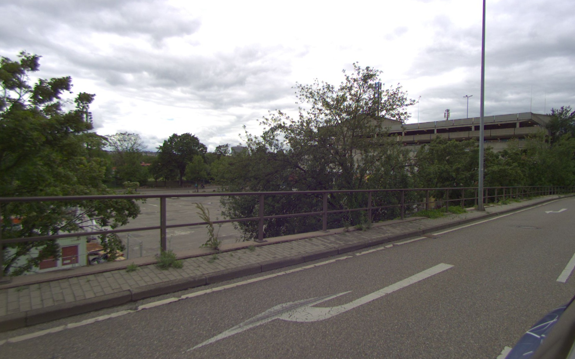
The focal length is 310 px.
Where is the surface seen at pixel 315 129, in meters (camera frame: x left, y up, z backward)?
(-0.89, 1.55, -10.09)

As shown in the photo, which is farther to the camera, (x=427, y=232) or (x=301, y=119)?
(x=301, y=119)

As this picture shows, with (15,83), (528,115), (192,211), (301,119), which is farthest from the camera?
(528,115)

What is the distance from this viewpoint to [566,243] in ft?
24.9

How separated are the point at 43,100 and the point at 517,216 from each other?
16.8 metres

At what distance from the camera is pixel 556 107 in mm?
65785

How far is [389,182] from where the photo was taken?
1303cm

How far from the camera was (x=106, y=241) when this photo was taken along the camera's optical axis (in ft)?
82.8

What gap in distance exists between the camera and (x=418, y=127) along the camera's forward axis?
253 ft

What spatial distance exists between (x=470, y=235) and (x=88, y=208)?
32.0 ft

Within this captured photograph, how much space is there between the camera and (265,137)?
11589 mm

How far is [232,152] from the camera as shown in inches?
424

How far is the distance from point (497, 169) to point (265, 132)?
2085cm

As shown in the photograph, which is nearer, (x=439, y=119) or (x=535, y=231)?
(x=535, y=231)

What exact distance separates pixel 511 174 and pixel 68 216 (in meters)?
28.2

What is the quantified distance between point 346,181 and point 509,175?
64.3ft

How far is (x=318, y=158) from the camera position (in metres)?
10.1

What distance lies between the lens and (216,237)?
29.1 meters

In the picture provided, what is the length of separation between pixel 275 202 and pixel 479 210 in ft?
31.6

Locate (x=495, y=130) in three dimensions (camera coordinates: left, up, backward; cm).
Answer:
(-4186, 949, -6312)

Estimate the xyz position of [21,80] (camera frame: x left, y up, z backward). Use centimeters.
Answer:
(479, 171, -558)

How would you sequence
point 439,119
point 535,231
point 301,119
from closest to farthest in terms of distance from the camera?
point 535,231 < point 301,119 < point 439,119

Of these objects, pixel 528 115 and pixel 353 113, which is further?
pixel 528 115
